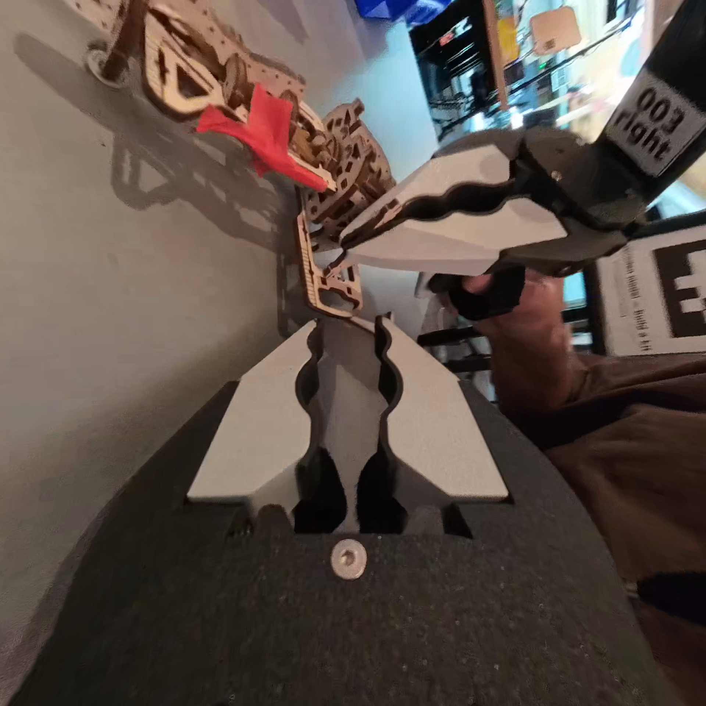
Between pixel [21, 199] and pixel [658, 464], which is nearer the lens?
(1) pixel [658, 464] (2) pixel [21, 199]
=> (2) pixel [21, 199]
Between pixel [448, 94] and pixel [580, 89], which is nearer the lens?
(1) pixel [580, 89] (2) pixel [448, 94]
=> (2) pixel [448, 94]
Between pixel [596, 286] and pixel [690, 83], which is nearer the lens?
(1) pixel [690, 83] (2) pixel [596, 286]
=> (1) pixel [690, 83]
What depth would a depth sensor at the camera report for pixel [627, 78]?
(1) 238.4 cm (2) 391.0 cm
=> (2) 391.0 cm
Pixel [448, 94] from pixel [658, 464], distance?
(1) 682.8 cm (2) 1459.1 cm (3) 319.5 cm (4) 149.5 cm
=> (3) 319.5 cm
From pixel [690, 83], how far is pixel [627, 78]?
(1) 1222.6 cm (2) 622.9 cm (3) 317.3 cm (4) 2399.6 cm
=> (2) 622.9 cm
